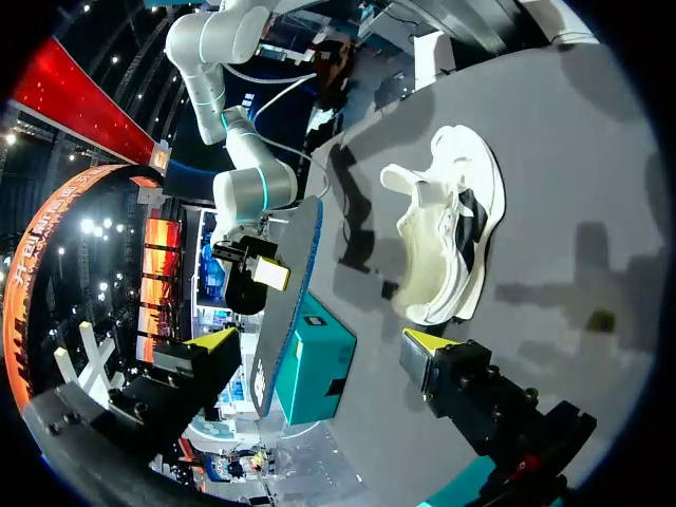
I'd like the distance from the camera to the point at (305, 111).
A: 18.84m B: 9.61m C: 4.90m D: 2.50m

D

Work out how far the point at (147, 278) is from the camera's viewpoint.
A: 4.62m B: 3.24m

A

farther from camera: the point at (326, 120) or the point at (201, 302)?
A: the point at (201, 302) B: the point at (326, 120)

A

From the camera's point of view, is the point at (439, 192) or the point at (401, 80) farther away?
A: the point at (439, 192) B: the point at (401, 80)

B

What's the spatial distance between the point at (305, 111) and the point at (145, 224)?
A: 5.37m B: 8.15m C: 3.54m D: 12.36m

A

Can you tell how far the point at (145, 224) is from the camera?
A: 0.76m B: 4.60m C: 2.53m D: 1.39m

B

